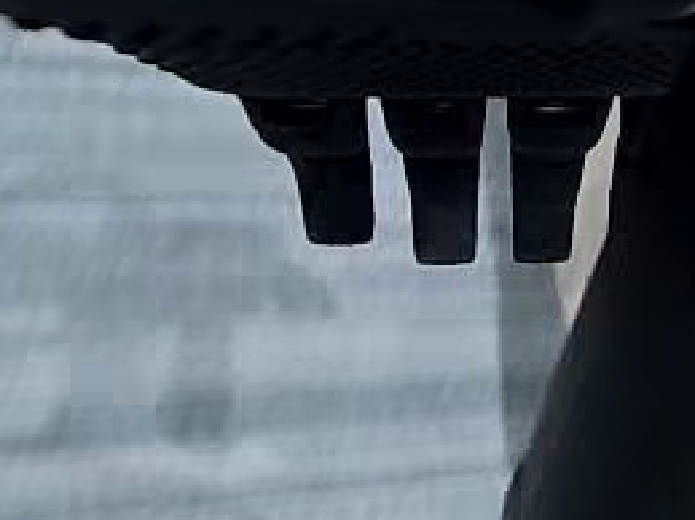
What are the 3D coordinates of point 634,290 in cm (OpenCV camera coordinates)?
(2.7, 0.3, 7.5)

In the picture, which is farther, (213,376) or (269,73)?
(213,376)

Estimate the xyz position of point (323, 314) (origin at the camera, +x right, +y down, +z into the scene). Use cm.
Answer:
(-1.6, 4.3, 68.9)

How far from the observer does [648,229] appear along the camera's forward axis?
0.07 meters

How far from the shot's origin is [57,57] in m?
0.74

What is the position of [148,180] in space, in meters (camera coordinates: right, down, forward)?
(-0.156, -0.067, 0.716)

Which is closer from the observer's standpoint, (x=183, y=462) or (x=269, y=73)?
(x=269, y=73)

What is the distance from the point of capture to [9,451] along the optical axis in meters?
0.69

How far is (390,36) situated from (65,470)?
2.181 feet

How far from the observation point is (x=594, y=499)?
8.1 cm

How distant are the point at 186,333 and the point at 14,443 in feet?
0.45

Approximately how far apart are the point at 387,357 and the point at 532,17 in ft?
2.04

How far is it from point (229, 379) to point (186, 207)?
14.3 cm

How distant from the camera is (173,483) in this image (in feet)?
2.22

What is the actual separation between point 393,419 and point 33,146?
0.36 meters

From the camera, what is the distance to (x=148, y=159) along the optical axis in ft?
2.35

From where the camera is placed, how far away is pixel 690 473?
0.232ft

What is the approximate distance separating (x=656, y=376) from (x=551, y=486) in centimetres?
2.2

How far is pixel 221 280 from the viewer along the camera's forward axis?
69.9 centimetres

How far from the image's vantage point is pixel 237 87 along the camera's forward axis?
0.09 m

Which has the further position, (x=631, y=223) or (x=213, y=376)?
(x=213, y=376)
